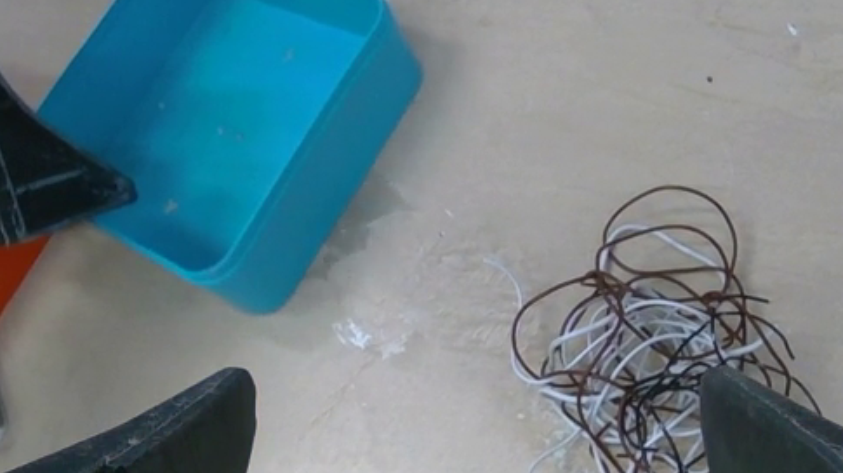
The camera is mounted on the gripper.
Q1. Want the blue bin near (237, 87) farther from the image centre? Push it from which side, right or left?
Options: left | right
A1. right

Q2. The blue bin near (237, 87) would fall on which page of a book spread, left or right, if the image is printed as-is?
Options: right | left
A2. left

